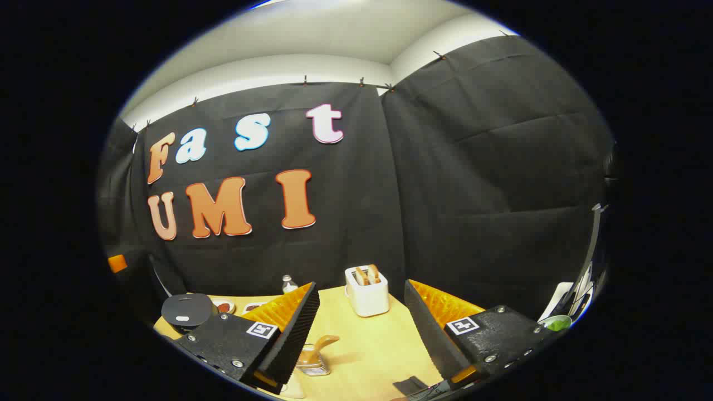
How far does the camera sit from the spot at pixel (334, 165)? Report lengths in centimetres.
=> 88.0 centimetres
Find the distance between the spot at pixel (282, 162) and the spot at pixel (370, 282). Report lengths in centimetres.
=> 70.7 centimetres
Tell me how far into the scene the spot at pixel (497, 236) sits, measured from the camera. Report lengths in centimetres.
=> 52.4 centimetres
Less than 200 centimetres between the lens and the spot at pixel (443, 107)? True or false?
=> True
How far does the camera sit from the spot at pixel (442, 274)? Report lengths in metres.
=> 0.757 metres
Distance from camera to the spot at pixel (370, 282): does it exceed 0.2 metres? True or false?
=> True
